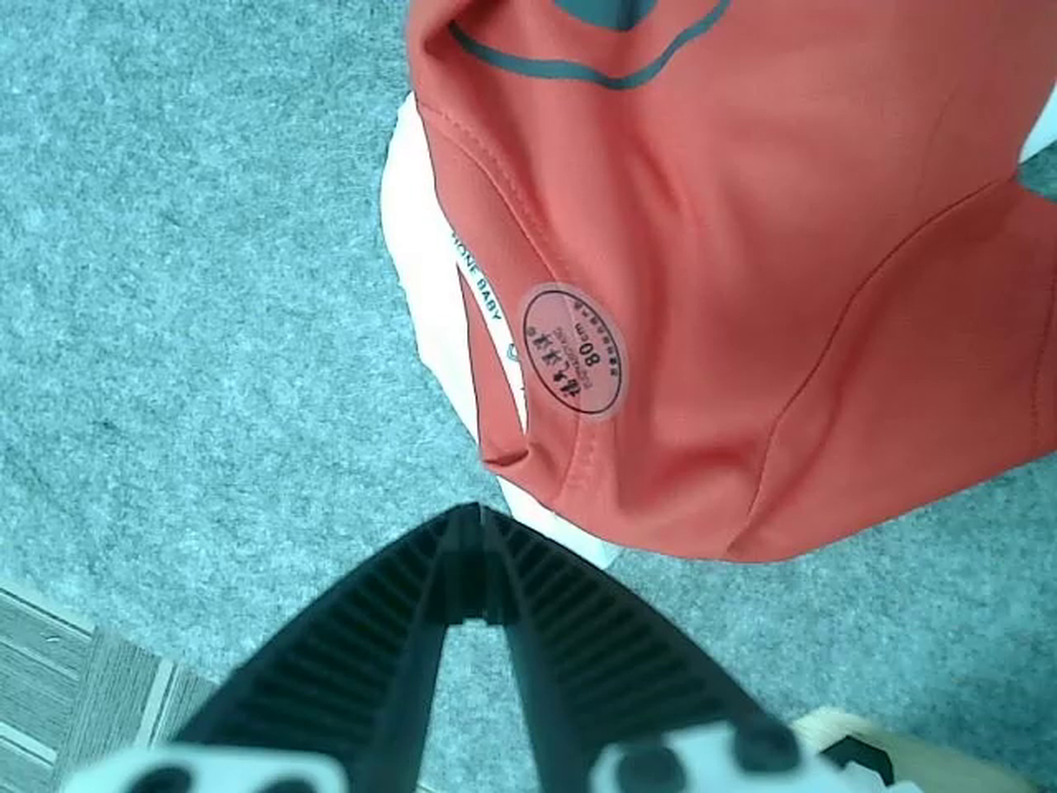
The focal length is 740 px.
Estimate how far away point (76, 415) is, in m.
0.28
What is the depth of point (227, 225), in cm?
26.2
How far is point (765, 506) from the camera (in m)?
0.21
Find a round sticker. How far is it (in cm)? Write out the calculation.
Pixel: (573, 351)
Edge pixels: (527, 305), (619, 397)
Size in pixels = √((619 - 527)² + (397 - 305)²) = 130 px
Real size ≈ 3.3 cm
Depth = focal length × real size / size in pixels = 740 × 3.3 / 130 = 18.8 cm
